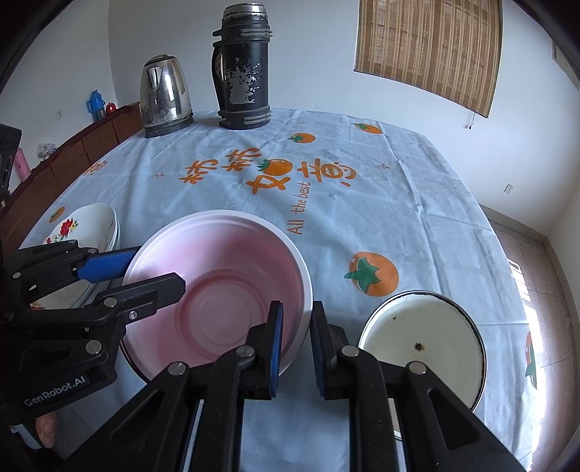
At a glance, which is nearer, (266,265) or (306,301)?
(306,301)

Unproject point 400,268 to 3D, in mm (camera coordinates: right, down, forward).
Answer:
(112, 20, 212)

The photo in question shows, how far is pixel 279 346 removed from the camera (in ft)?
0.29

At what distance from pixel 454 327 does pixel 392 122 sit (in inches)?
69.42

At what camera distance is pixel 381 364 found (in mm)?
72

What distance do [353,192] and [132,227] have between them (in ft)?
1.00

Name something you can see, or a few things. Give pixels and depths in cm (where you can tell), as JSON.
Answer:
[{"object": "steel electric kettle", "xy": [165, 94], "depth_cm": 42.1}, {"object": "wooden sideboard", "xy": [73, 153]}, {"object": "tall black thermos", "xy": [245, 69], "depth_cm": 35.6}]

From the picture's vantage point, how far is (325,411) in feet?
0.41

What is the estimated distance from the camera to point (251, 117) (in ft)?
1.46

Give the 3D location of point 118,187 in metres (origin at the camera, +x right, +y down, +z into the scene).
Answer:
(-0.326, -0.117, 0.313)

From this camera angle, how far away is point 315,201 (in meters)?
0.28

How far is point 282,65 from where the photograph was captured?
1.24m

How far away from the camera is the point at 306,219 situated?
0.25m

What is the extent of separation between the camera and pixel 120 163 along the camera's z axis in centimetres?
38.4

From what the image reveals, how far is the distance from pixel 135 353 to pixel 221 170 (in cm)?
30.0

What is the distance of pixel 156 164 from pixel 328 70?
4.988 feet

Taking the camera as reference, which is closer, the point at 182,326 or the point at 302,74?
the point at 182,326

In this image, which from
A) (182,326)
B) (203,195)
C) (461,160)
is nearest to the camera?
(182,326)
